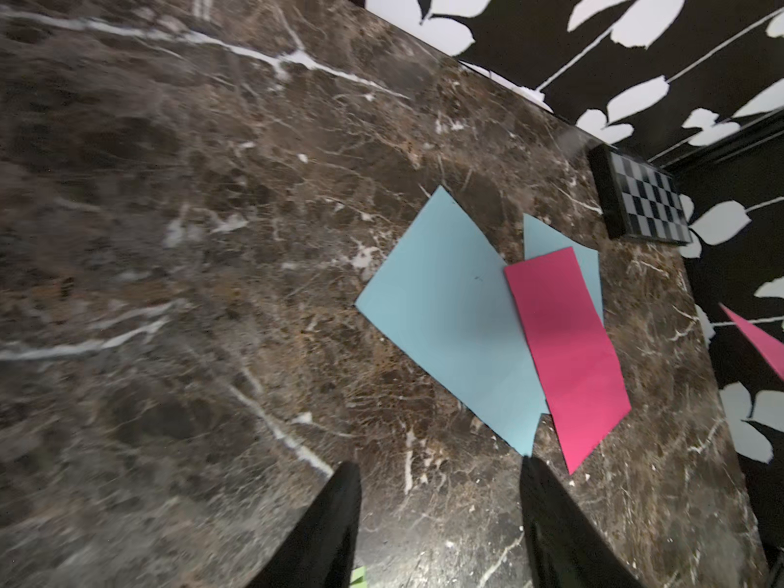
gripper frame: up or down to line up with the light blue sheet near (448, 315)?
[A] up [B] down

B

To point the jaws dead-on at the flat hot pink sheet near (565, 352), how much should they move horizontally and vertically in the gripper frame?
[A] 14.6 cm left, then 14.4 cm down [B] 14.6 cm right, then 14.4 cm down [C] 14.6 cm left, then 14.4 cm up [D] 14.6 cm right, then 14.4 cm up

B

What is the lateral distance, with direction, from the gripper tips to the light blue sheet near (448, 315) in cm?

1.1 cm right

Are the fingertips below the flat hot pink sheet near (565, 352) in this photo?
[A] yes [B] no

A

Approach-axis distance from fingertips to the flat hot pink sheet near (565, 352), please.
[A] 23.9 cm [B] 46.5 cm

A

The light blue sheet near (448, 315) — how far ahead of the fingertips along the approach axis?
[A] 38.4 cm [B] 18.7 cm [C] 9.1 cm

B

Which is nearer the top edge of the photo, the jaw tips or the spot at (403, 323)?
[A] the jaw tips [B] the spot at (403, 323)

B

